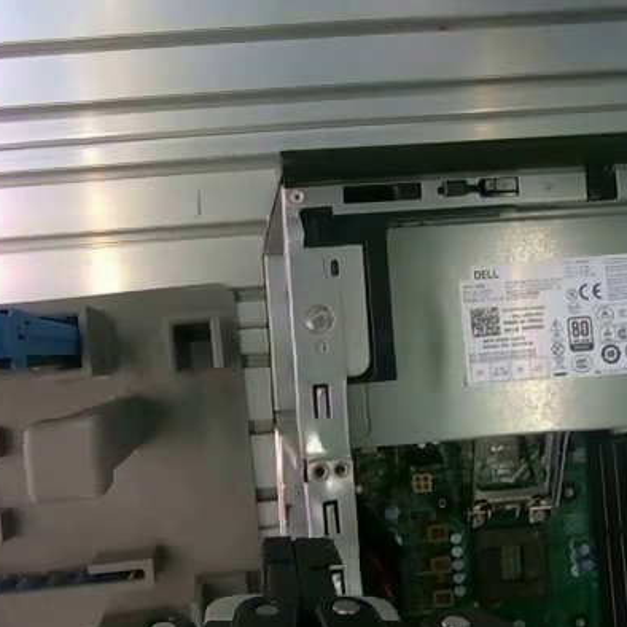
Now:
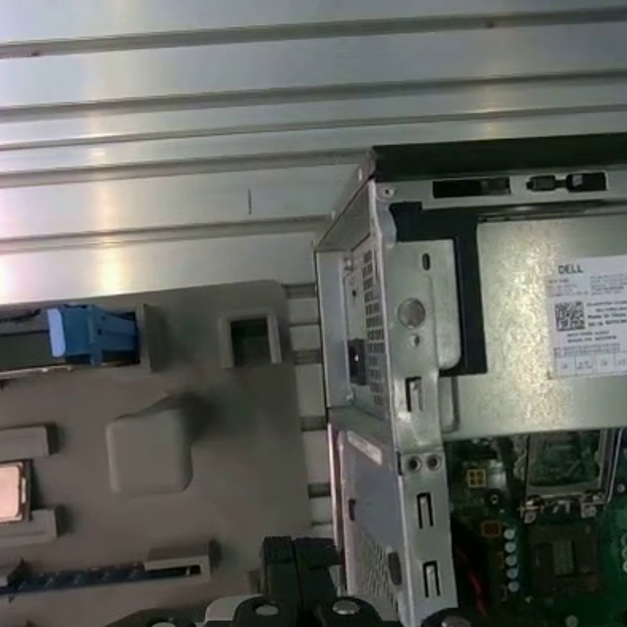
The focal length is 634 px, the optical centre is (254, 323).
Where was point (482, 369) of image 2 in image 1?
[392, 376]
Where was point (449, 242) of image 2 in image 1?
[358, 248]
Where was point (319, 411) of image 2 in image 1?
[267, 414]
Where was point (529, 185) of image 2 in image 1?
[440, 190]
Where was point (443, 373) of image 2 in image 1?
[352, 380]
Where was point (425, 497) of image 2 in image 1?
[332, 505]
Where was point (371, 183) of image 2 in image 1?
[282, 189]
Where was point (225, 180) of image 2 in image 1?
[174, 183]
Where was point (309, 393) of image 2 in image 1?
[258, 397]
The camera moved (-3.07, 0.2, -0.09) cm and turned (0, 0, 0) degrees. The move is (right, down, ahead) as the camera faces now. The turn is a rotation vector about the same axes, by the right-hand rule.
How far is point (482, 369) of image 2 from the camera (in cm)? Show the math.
Match in image 1: (392, 376)
Lens distortion: small
Corrected for the turn = (392, 376) rotated by (0, 0, 0) degrees = (392, 376)
Shift in x = 392 - 482 = -90 px
Pixels from centre = 392 - 254 = 138 px
Depth = (focal length * move right - pixels from centre * move ahead) / shift = (634 * (-3.07) - 138 * (-0.09)) / (-90) = (-1946.38 - (-12.42)) / (-90) = -1933.96 / (-90) = 21.5 cm
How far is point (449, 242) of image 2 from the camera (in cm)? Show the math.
Match in image 1: (358, 248)
Lens distortion: small
Corrected for the turn = (358, 248) rotated by (0, 0, 0) degrees = (358, 248)
Shift in x = 358 - 449 = -91 px
Pixels from centre = 358 - 254 = 104 px
Depth = (focal length * move right - pixels from centre * move ahead) / shift = (634 * (-3.07) - 104 * (-0.09)) / (-91) = (-1946.38 - (-9.36)) / (-91) = -1937.02 / (-91) = 21.3 cm
